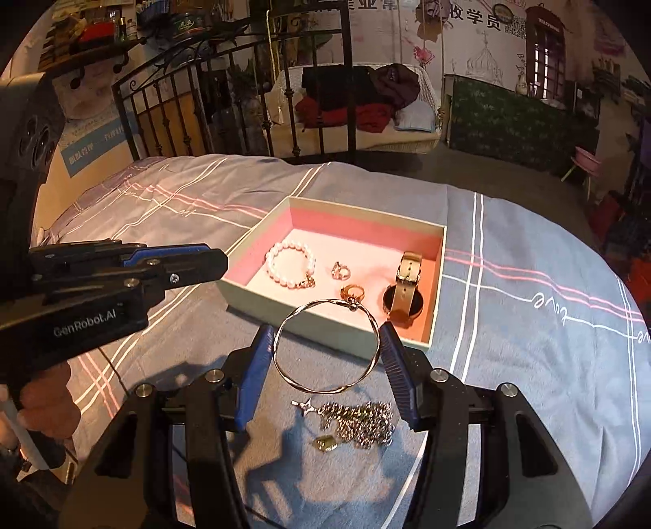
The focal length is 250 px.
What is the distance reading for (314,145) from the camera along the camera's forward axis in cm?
136.1

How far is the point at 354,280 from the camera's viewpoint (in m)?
0.27

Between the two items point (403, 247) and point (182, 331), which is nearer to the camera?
point (182, 331)

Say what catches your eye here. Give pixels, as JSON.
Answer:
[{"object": "silver chain necklace", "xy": [358, 419]}, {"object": "thin metal bangle", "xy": [328, 345]}]

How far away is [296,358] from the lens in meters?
0.20

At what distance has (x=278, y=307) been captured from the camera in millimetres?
197

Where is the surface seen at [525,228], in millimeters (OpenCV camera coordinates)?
(315, -54, 297)

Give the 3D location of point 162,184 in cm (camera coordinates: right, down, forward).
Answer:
(-41.9, -20.1, 52.8)

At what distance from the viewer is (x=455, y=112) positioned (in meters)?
1.71

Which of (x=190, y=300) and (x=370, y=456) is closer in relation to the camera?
(x=370, y=456)

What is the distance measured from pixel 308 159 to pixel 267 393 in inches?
57.29

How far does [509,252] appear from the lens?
0.880 feet

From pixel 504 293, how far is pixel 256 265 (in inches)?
11.28

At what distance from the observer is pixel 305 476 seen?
128 mm

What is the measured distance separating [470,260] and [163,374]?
0.36 m

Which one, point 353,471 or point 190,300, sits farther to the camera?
point 190,300

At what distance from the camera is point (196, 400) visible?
0.06m

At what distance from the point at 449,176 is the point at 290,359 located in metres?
1.77
